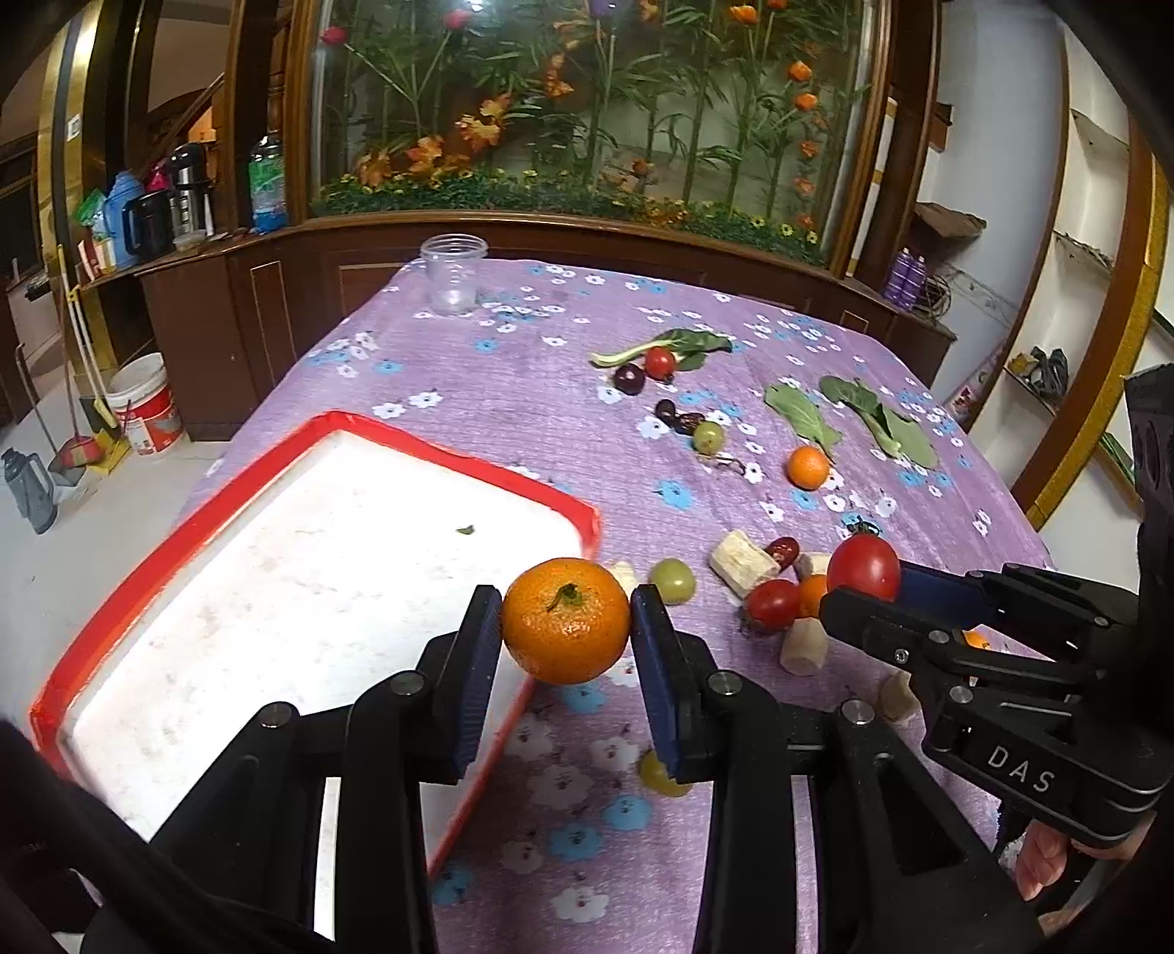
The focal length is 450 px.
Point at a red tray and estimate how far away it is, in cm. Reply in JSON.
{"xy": [470, 464], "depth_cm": 26.7}
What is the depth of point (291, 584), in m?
0.207
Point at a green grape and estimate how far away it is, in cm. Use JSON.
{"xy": [673, 580], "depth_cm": 23.2}
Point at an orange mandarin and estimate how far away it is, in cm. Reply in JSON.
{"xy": [567, 621], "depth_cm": 10.4}
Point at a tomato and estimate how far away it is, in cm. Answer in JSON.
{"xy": [864, 566], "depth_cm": 12.7}
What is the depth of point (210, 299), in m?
0.996
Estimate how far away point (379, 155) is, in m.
1.008
